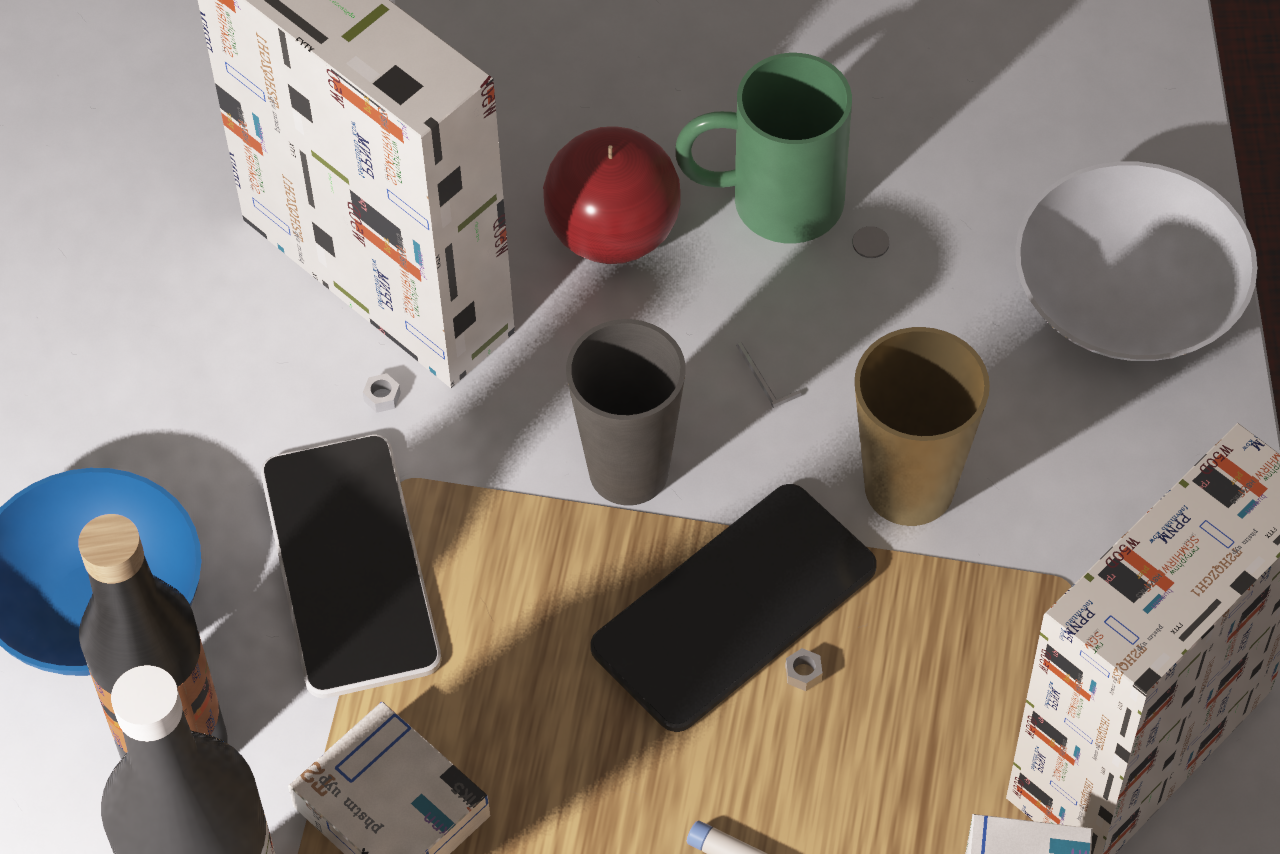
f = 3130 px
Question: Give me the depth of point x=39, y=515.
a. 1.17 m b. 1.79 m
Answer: b

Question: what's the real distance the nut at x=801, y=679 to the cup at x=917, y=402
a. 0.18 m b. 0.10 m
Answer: a

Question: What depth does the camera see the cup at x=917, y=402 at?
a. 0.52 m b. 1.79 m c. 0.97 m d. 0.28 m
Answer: b

